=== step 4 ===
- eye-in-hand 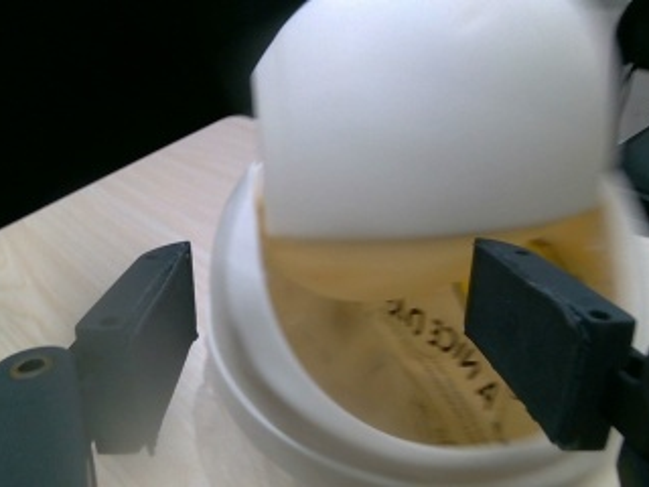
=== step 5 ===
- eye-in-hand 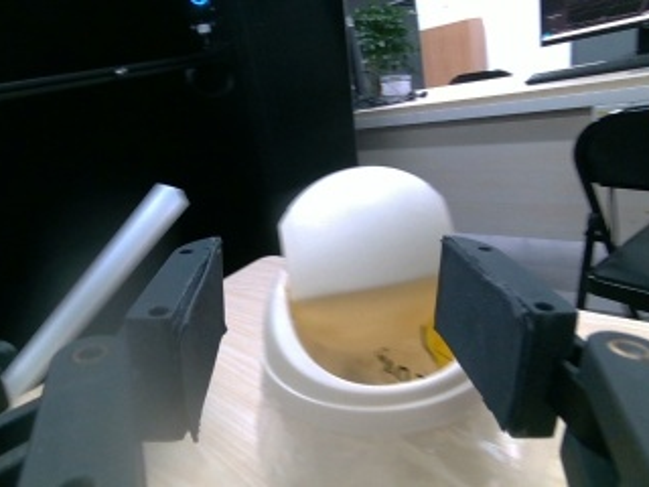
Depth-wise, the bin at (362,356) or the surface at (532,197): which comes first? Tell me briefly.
The bin at (362,356) is the nearer one.
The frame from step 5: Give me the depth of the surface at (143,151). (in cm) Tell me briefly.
I'd estimate 150.1 cm.
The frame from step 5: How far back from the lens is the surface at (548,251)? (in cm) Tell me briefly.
The camera is 156.3 cm from the surface at (548,251).
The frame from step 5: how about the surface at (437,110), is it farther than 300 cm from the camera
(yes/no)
no
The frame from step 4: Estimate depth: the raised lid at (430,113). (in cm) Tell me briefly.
I'd say 9.7 cm.
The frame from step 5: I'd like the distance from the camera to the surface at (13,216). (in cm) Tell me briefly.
Looks like 120.6 cm.
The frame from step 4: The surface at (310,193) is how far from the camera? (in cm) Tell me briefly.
Somewhere near 10.6 cm.
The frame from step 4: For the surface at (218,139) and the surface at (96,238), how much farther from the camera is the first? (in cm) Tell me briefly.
Estimated 15.1 cm.
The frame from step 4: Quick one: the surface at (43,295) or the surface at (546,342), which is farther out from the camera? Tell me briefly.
The surface at (43,295).
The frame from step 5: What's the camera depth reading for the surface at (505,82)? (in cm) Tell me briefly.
Looks like 180.9 cm.
